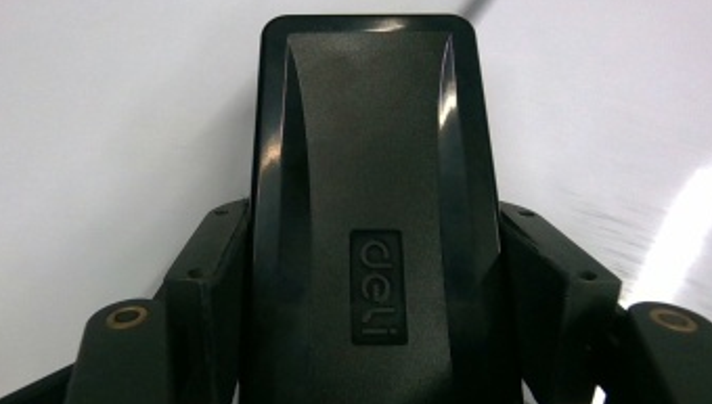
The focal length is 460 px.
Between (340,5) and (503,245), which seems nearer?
(503,245)

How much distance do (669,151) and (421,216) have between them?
90 mm

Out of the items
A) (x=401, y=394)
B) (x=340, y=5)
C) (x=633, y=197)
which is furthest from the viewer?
(x=340, y=5)

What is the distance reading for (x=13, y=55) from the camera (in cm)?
14.6

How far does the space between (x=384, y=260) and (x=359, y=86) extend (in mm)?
35

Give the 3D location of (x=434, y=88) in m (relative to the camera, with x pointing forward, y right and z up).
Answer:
(0.090, 0.015, 0.022)

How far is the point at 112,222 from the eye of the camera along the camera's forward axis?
127mm

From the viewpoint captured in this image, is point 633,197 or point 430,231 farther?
point 633,197

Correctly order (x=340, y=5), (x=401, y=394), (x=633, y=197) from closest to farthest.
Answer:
(x=401, y=394)
(x=633, y=197)
(x=340, y=5)

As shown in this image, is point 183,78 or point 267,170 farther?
point 183,78

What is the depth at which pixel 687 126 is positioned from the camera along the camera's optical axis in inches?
5.17

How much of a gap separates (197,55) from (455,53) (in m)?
0.09

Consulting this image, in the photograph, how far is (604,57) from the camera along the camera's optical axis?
139 millimetres

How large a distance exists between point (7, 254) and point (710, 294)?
0.615ft

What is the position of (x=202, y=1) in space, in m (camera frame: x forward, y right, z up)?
(0.153, -0.053, 0.069)

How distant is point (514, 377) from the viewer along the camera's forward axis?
7.4cm

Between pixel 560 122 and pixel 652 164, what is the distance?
2.6 cm

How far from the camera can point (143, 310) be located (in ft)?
0.21

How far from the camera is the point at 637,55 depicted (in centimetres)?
13.9

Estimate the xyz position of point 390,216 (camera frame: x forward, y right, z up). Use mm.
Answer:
(81, 6, -3)

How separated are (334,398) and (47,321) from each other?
0.306ft

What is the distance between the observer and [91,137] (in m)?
0.14

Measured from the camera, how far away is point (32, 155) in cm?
13.4
